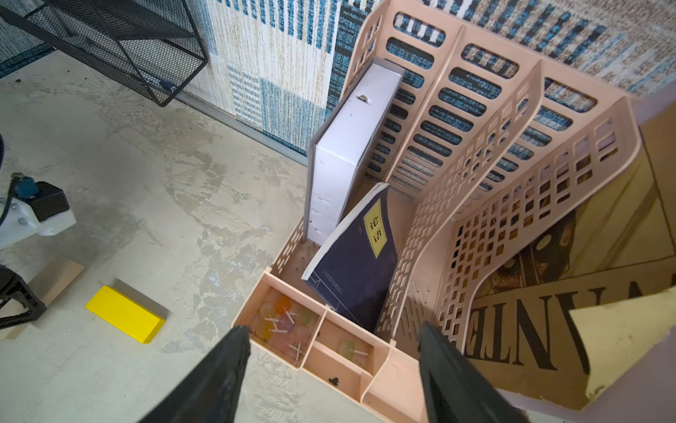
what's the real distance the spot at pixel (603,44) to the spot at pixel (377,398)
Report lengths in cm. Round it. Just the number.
41
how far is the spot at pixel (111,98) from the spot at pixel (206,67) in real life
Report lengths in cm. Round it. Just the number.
21
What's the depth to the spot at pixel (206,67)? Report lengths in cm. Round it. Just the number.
45
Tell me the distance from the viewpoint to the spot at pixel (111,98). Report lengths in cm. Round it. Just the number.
48
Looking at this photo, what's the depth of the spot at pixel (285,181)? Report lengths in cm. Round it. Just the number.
45
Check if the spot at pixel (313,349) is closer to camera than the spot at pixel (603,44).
nope
